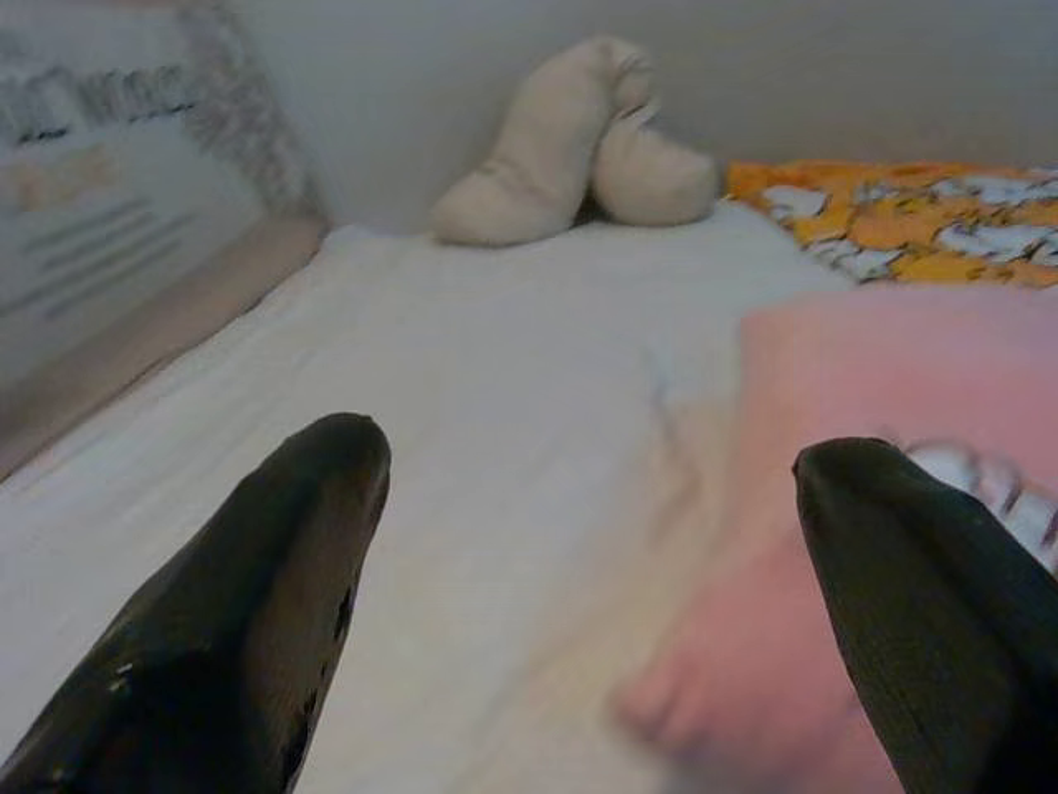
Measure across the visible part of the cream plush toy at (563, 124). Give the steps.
Physical size: about 23.9 cm
Endpoints: (555, 57), (575, 213)
Apparent size = sqrt((575 - 555)^2 + (213 - 57)^2) = 157 px
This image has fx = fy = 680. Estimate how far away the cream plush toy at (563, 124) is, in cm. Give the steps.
Distance = focal length * physical size / apparent size = 680 * 23.9 / 157 = 103.5 cm
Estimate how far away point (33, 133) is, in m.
0.651
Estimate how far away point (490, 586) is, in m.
0.391
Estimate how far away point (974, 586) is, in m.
0.064
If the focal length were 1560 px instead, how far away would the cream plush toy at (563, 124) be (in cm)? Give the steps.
Distance = focal length * physical size / apparent size = 1560 * 23.9 / 157 = 237.5 cm
